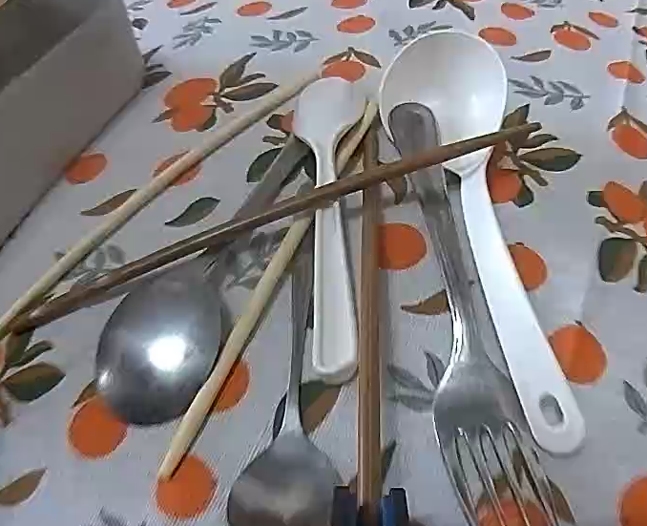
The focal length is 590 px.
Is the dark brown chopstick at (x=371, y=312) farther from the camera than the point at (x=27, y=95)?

No

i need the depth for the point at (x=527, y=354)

About 15.5 centimeters

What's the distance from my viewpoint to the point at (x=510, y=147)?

About 23.3 centimeters

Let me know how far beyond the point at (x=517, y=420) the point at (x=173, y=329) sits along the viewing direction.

About 3.3 centimeters

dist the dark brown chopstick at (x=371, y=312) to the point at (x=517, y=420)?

About 5.6 centimeters

